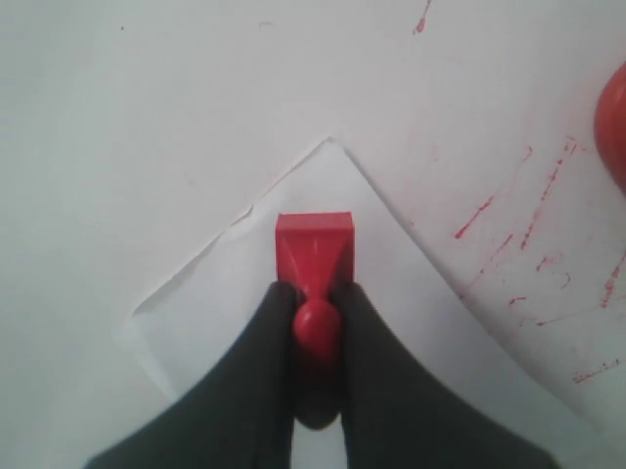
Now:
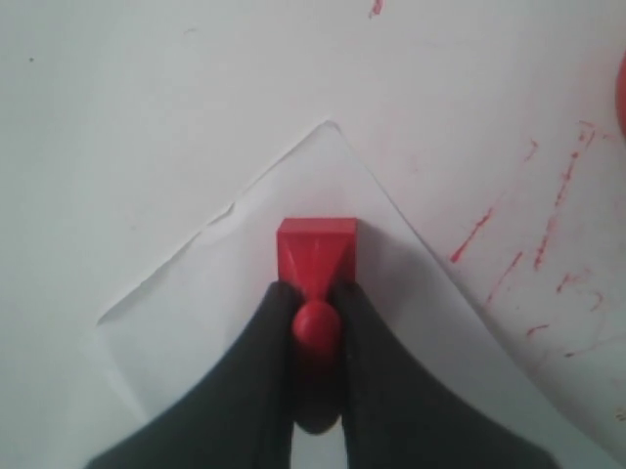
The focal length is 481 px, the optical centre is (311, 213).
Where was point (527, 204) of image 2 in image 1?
[520, 197]
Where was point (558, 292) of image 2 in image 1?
[537, 271]
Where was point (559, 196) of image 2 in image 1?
[545, 193]
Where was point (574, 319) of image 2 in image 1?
[547, 294]
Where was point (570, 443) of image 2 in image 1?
[535, 399]
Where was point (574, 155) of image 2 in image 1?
[559, 162]
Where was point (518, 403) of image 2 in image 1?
[496, 361]
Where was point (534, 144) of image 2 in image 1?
[530, 149]
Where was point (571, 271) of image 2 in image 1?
[548, 254]
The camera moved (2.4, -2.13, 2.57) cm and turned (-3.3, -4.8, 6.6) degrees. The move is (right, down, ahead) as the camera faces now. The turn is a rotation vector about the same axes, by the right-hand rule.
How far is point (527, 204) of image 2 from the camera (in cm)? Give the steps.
Same point in image 1: (520, 197)
Lens distortion: small
With the camera's turn undone = (520, 197) rotated by (3.3, 4.8, -6.6) degrees = (566, 141)
Disparity in y = 141 - 204 = -63 px
Pixels from centre = 141 - 213 = -72 px
Depth = (focal length · move down - pixels from centre · move ahead) / disparity = (481 · (-2.13) - (-72) · 2.57) / (-63) = (-1024.53 - (-185.04)) / (-63) = -839.49 / (-63) = 13.3 cm
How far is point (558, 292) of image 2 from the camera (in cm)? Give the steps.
Same point in image 1: (537, 271)
Lens distortion: small
With the camera's turn undone = (537, 271) rotated by (3.3, 4.8, -6.6) degrees = (591, 215)
Disparity in y = 215 - 292 = -77 px
Pixels from centre = 215 - 213 = 2 px
Depth = (focal length · move down - pixels from centre · move ahead) / disparity = (481 · (-2.13) - 2 · 2.57) / (-77) = (-1024.53 - 5.14) / (-77) = -1029.67 / (-77) = 13.4 cm
